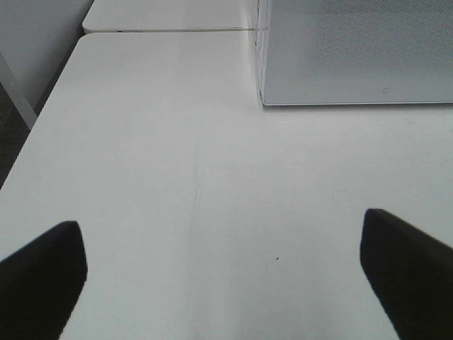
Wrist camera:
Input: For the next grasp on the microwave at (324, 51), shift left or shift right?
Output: right
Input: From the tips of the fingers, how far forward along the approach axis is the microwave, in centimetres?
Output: 37.6 centimetres
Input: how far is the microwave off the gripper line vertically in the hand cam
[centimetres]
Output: 3.5 centimetres up
